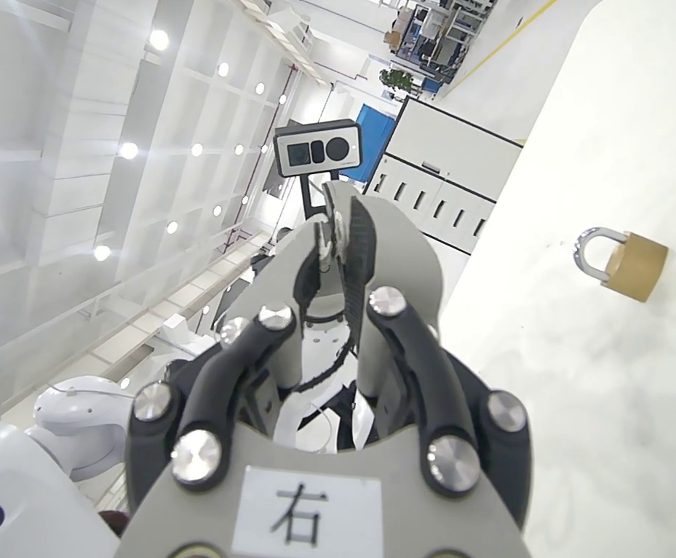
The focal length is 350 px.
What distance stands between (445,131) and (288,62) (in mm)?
5220

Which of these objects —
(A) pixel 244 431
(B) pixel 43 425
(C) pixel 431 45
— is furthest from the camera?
(C) pixel 431 45

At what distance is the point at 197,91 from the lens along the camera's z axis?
4140 mm

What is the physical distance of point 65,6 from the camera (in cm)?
224.0

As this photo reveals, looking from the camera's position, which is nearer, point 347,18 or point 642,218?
point 642,218

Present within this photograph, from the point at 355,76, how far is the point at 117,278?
195.57 inches

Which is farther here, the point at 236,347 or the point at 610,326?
the point at 610,326

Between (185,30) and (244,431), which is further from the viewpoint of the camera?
(185,30)

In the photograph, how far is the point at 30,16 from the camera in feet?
6.75

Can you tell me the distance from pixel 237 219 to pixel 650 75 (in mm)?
6544

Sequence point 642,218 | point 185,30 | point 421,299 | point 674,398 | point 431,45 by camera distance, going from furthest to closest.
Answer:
point 431,45 → point 185,30 → point 642,218 → point 674,398 → point 421,299

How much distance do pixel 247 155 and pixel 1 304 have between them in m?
4.29

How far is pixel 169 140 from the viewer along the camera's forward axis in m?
4.11

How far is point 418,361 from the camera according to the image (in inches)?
3.08

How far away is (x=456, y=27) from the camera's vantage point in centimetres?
476.5

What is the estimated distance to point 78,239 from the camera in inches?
139.33

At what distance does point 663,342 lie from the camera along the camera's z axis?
0.24 meters

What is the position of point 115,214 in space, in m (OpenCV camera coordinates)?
(-2.669, -0.761, 3.934)

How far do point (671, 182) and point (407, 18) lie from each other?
20.340 feet

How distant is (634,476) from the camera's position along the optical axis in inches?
9.19

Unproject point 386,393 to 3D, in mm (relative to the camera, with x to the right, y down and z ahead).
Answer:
(12, 26, 87)

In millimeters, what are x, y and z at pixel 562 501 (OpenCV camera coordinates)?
(165, 162, 282)

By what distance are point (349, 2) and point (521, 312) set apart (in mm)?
5372
